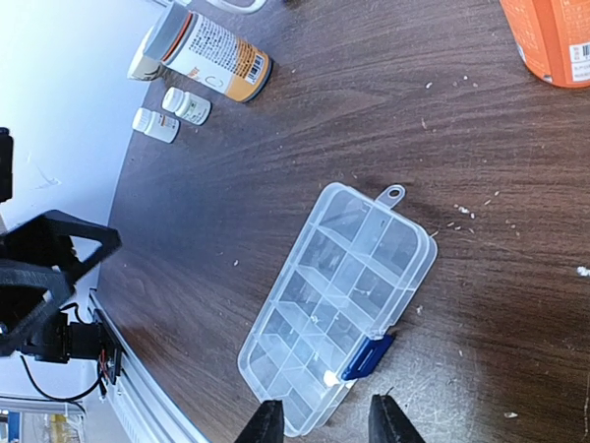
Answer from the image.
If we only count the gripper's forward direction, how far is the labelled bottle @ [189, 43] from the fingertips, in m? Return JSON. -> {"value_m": 0.196}
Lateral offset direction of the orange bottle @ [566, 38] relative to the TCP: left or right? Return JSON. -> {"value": "right"}
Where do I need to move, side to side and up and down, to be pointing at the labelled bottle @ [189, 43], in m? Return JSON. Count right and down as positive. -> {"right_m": -0.104, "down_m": -0.135}
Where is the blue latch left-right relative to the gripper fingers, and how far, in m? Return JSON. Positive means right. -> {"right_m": 0.022}
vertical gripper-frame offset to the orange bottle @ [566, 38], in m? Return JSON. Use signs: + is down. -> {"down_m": -0.119}
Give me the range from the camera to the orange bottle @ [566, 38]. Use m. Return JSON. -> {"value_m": 0.084}
